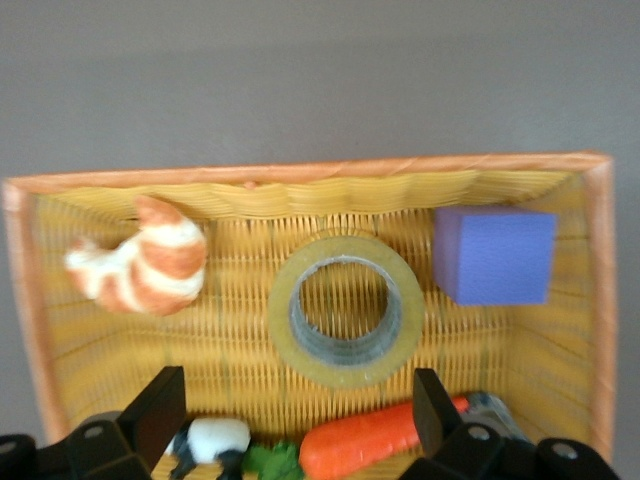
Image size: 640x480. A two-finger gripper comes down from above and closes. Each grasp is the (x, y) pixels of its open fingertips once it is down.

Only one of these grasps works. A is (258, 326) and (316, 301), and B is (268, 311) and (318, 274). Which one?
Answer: A

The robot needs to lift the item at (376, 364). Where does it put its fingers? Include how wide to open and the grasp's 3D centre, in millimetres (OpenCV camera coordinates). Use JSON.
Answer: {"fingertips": [[260, 314], [313, 307]], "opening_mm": 42, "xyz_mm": [-28, 53, 306]}

